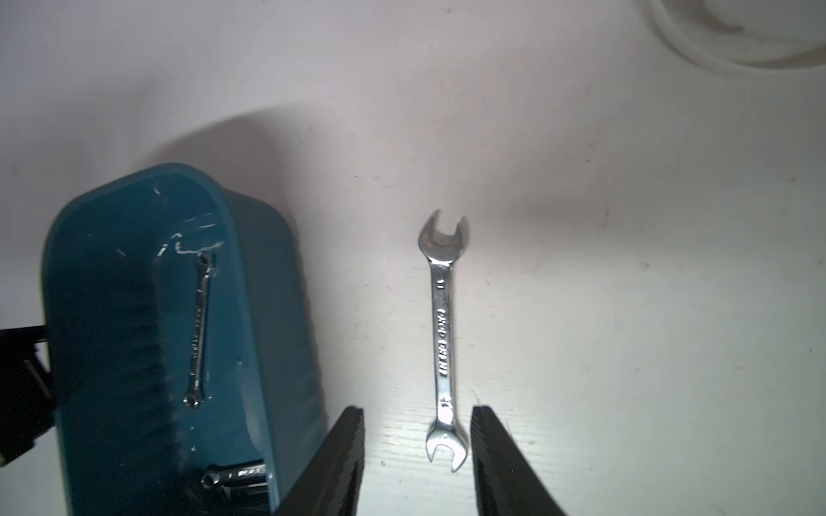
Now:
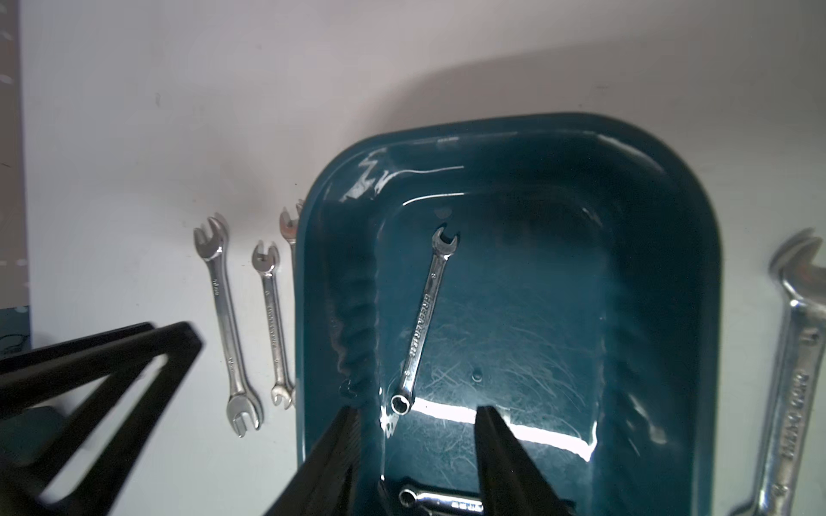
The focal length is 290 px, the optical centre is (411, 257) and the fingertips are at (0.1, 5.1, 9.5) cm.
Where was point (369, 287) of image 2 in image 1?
[151, 311]
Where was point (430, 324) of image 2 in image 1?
[205, 329]
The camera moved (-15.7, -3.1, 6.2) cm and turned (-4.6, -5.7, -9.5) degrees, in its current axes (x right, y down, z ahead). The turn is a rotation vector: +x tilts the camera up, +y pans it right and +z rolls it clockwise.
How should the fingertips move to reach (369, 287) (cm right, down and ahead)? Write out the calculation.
Match in image 1: (151, 311)
Lens distortion: small
Corrected for the turn = (151, 311) rotated by (4.6, 5.7, 9.5) degrees = (197, 246)
Parallax in x = 197 - 369 = -172 px
Pixels from centre = 197 - 411 = -214 px
Depth = (focal length * move right - pixels from centre * move ahead) / parallax = (290 * (-15.7) - (-214) * 6.2) / (-172) = (-4553 - (-1326.8)) / (-172) = -3226.2 / (-172) = 18.8 cm
Right of the camera = (x - centre x) * depth / focal length = (369 - 411) * 18.8 / 290 = -2.7 cm
Down from the camera = (y - centre y) * depth / focal length = (287 - 257) * 18.8 / 290 = 1.9 cm
From the fingertips = (right, down, depth) - fingertips = (-2.7, 1.9, 18.8) - (0.1, 5.1, 9.5) = (-2.8, -3.2, 9.3) cm
Between the fingers? no
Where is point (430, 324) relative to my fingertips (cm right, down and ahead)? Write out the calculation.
Match in image 1: (205, 329)
Lens distortion: small
Corrected for the turn = (205, 329) rotated by (4.6, 5.7, 9.5) degrees = (241, 271)
Parallax in x = 241 - 430 = -189 px
Pixels from centre = 241 - 411 = -170 px
Depth = (focal length * move right - pixels from centre * move ahead) / parallax = (290 * (-15.7) - (-170) * 6.2) / (-189) = (-4553 - (-1054)) / (-189) = -3499 / (-189) = 18.5 cm
Right of the camera: about 1.2 cm
Down from the camera: about 4.0 cm
From the fingertips = (right, down, depth) - fingertips = (1.2, 4.0, 18.5) - (0.1, 5.1, 9.5) = (1.1, -1.1, 9.0) cm
Between the fingers? no
